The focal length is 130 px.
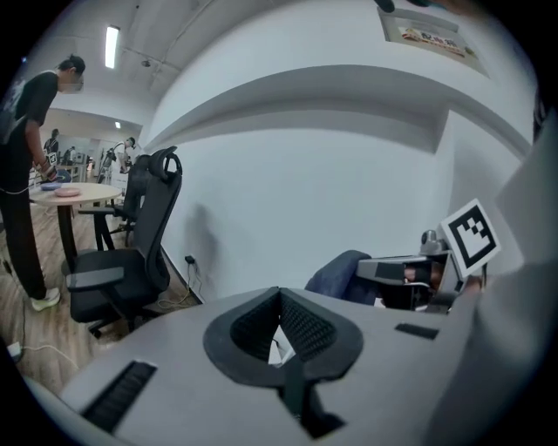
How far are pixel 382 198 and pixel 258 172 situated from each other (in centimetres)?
49.5

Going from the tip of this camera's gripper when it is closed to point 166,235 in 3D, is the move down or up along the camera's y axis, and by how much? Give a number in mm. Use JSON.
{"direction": "down", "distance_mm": 93}

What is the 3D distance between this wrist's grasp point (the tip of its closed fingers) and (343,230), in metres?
0.364

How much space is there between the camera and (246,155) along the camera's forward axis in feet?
1.991

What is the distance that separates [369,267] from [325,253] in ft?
0.974

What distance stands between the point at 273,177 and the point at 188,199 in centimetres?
79.0

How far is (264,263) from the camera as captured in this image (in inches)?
22.48

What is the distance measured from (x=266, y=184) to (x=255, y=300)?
1.701ft

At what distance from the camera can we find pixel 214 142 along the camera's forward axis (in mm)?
748

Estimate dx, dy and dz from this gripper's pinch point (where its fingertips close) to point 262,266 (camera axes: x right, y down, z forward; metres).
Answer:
(-0.079, 0.147, 0.466)

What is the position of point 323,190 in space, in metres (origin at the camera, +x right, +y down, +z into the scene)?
(0.155, -0.114, 0.436)

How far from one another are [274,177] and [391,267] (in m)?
0.498

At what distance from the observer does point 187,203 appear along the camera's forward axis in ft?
3.045

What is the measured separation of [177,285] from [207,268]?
611 mm

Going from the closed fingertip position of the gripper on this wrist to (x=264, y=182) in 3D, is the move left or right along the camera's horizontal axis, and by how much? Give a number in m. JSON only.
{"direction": "left", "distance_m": 0.068}

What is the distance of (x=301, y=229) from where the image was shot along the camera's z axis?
1.581ft

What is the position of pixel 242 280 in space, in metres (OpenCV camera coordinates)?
(-0.187, 0.305, 0.644)

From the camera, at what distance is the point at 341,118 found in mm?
381

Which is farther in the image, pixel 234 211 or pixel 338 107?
pixel 234 211

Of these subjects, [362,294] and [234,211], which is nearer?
[362,294]

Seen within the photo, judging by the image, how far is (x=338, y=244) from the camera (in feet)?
1.368

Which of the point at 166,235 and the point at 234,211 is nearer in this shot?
the point at 234,211

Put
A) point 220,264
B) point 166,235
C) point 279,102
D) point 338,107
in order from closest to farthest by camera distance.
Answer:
point 338,107 < point 279,102 < point 220,264 < point 166,235

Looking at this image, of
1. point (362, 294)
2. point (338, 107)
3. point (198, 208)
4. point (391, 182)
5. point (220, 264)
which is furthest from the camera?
point (198, 208)

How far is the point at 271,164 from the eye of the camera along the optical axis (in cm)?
53.5

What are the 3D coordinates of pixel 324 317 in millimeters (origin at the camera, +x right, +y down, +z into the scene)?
(26, 53, 62)

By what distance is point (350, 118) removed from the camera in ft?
1.195
